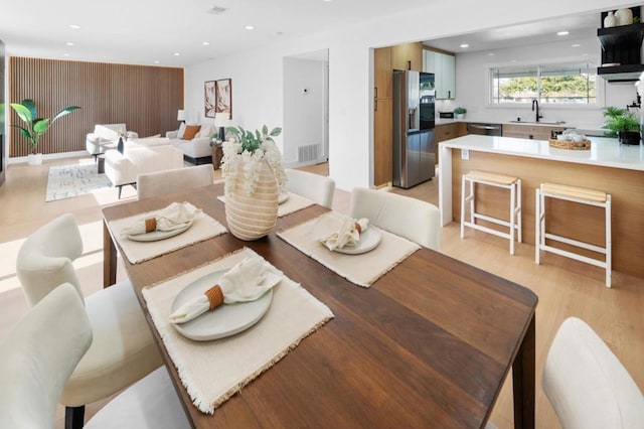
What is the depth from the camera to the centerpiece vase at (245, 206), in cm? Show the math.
Edges: (261, 161), (261, 238)
Real size parallel to the image plane ≈ 31.0 cm
Apparent size = 238 − 161 = 77 px
Focal length ≈ 350 px
Distance = focal length × real size / apparent size = 350 × 31.0 / 77 = 140.9 cm
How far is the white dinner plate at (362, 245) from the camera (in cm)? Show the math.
Edges: (341, 253), (377, 228)
Real size parallel to the image plane ≈ 17.2 cm
Apparent size = √((377 − 341)² + (253 − 228)²) = 44 px
Distance = focal length × real size / apparent size = 350 × 17.2 / 44 = 136.8 cm
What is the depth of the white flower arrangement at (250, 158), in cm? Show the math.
Edges: (250, 130), (250, 194)
Real size parallel to the image plane ≈ 26.0 cm
Apparent size = 194 − 130 = 64 px
Distance = focal length × real size / apparent size = 350 × 26.0 / 64 = 142.2 cm
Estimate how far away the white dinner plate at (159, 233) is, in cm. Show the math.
Edges: (127, 238), (192, 225)
Real size parallel to the image plane ≈ 28.5 cm
Apparent size = √((192 − 127)² + (238 − 225)²) = 66 px
Distance = focal length × real size / apparent size = 350 × 28.5 / 66 = 151.1 cm
